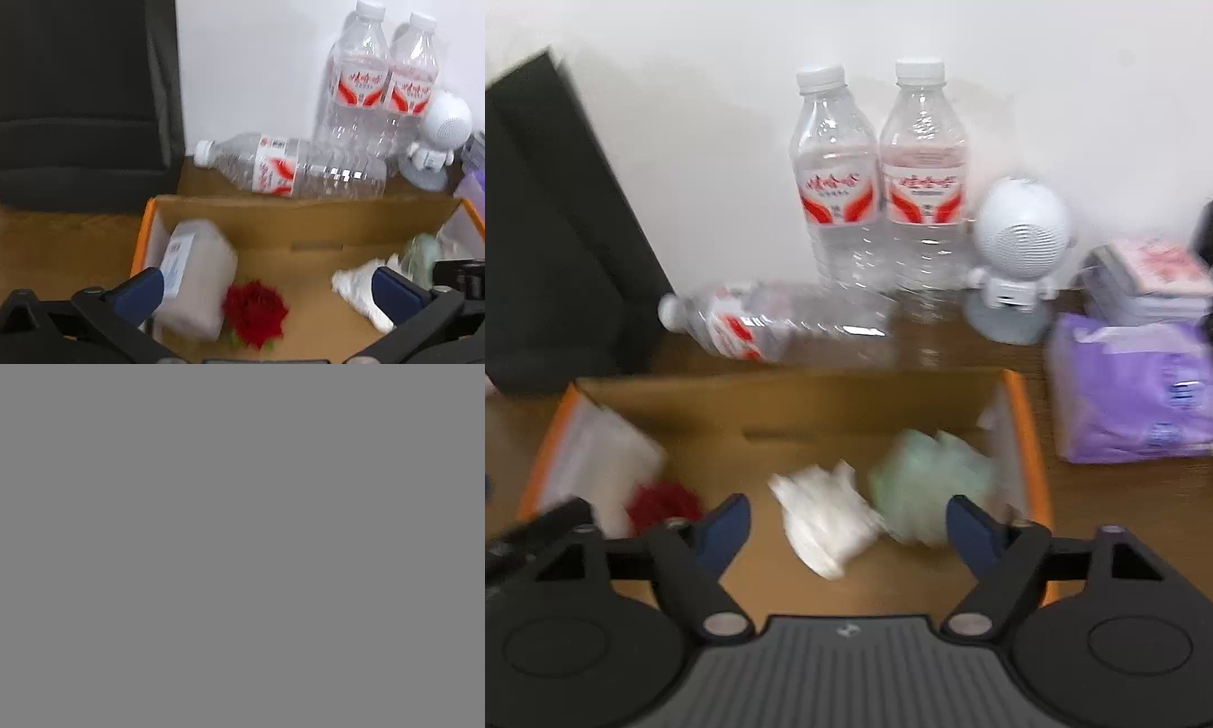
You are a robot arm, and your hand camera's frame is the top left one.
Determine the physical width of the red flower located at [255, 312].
Roughly 0.050 metres.
